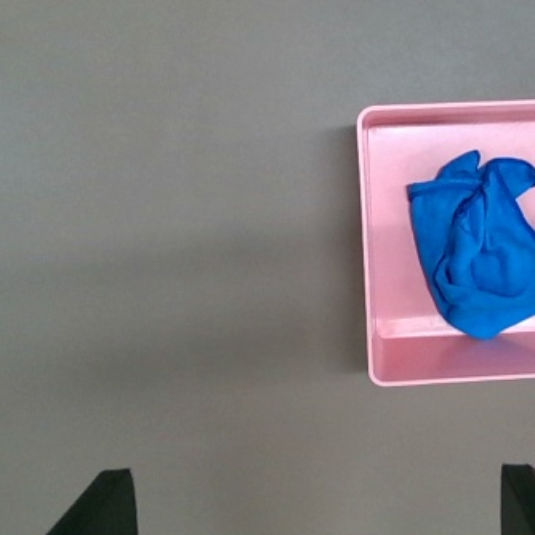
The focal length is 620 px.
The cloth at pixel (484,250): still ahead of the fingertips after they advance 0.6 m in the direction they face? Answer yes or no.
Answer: No
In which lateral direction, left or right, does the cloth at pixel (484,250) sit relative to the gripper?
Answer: right
